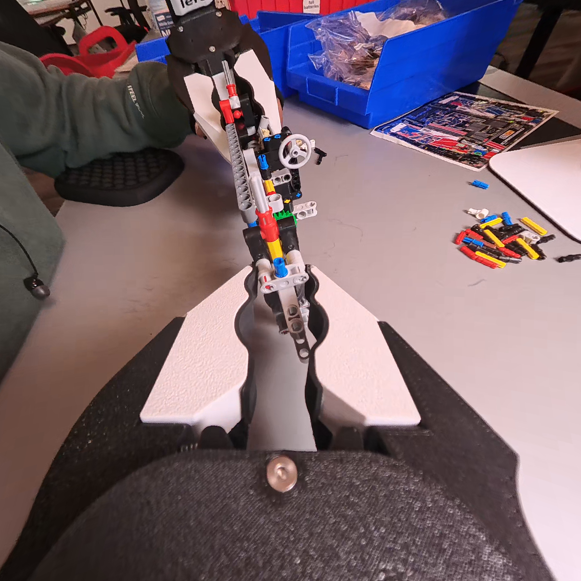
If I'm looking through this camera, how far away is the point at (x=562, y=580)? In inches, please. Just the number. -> 4.8
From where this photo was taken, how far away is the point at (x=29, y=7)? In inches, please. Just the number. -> 145.9
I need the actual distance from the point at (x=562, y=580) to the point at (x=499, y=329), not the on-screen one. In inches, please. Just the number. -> 5.1
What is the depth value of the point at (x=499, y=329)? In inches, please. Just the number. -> 7.7
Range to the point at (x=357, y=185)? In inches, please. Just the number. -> 12.6
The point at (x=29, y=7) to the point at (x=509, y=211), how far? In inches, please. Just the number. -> 264.1
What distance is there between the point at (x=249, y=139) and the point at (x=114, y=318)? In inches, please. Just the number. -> 7.7
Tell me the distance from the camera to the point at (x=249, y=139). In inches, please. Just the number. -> 7.8
